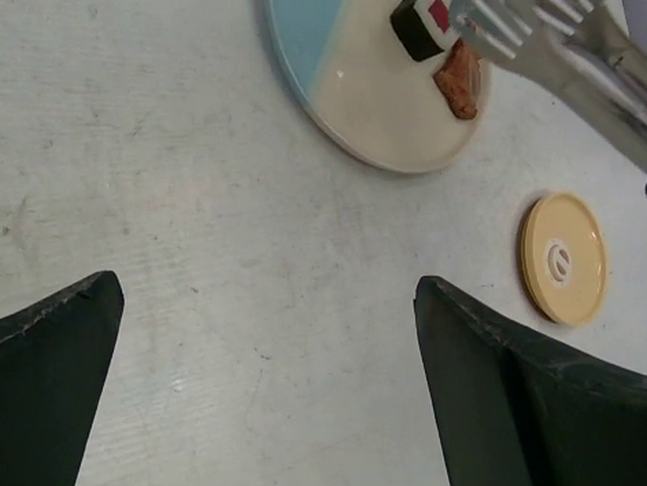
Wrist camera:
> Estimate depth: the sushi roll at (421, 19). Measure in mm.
It's roughly 364 millimeters from the lens.
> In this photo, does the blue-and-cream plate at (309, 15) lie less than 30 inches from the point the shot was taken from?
yes
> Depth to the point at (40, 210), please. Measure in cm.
I'd estimate 23.9 centimeters.
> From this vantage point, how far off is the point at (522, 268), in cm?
Close to 45.6 centimeters.
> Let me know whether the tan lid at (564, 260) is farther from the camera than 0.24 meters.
yes
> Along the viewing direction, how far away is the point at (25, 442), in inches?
3.7 inches from the camera.
